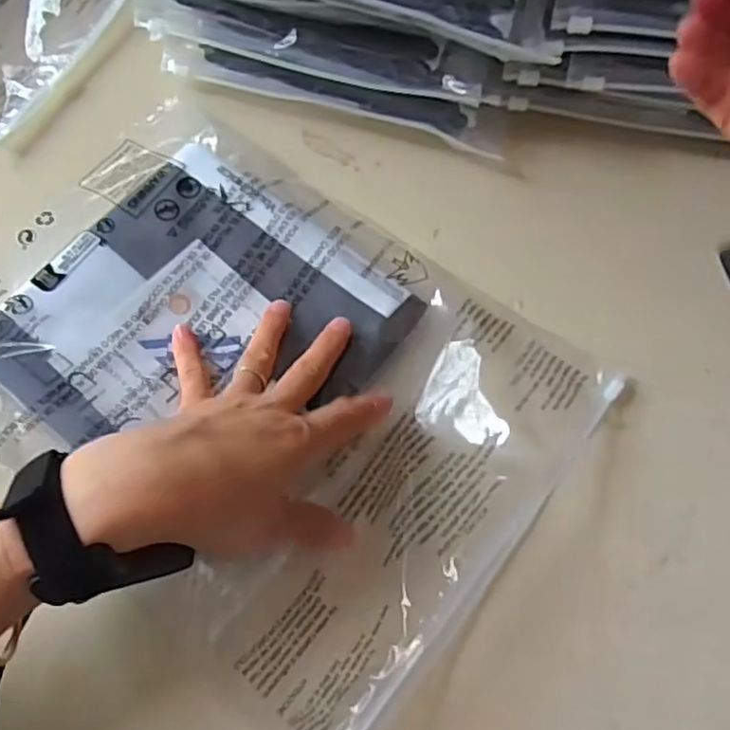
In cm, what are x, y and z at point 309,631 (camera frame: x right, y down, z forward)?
(-3.0, 13.5, 33.9)

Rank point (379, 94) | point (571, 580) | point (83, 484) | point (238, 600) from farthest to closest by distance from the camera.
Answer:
point (379, 94) > point (571, 580) > point (238, 600) > point (83, 484)

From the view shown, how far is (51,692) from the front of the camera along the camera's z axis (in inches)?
12.05

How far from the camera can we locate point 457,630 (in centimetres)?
35.5

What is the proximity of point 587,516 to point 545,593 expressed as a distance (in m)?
0.050

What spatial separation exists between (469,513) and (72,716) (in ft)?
0.722

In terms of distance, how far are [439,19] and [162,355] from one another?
0.250m

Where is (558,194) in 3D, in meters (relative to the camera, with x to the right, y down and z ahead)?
(0.125, -0.114, 0.492)

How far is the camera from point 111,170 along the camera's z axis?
0.422 m

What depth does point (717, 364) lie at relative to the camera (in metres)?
0.440

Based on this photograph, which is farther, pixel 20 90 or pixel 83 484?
pixel 20 90

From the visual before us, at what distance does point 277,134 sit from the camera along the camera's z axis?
0.485 meters

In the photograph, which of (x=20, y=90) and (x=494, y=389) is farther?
(x=20, y=90)

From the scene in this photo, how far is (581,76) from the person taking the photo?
45.6 centimetres

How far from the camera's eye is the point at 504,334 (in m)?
0.424

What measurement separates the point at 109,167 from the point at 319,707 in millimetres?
342

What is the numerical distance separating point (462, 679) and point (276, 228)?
272 mm

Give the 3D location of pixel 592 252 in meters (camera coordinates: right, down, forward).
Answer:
(0.140, -0.071, 0.472)

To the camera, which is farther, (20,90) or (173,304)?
(20,90)

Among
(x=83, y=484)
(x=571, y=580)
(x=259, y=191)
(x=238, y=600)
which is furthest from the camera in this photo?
(x=259, y=191)

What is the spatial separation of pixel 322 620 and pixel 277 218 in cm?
23.6

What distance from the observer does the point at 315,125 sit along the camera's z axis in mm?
492

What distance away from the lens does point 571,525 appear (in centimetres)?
39.0
